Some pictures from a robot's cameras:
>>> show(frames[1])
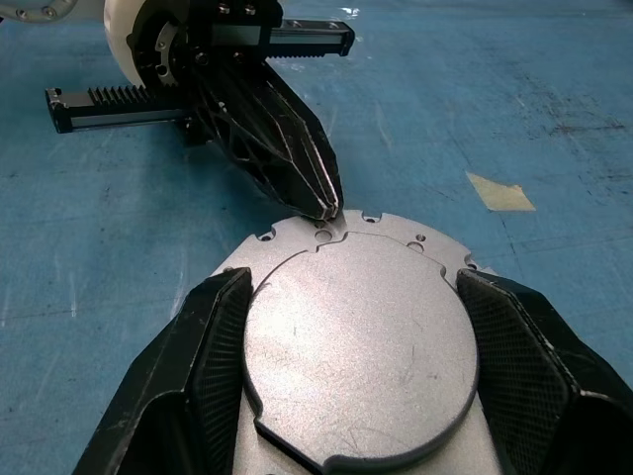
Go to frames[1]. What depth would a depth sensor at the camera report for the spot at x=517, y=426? 7.2cm
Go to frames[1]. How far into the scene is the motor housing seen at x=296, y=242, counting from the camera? 10.9cm
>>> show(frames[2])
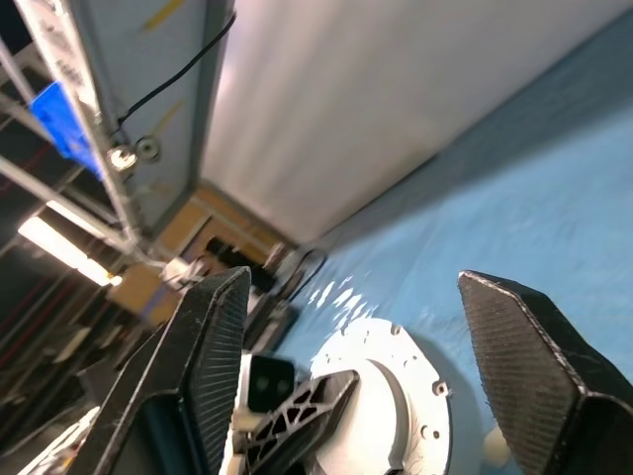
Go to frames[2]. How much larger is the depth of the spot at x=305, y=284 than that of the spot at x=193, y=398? 91.1cm
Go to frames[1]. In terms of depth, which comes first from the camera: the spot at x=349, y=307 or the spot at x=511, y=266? The spot at x=349, y=307
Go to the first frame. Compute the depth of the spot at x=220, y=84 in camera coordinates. 13.4cm
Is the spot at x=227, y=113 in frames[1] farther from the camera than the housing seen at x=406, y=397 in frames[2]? No
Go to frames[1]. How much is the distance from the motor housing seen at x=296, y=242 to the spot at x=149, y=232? 8.6cm
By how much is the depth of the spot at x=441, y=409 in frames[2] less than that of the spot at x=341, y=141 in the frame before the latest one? 7.8cm
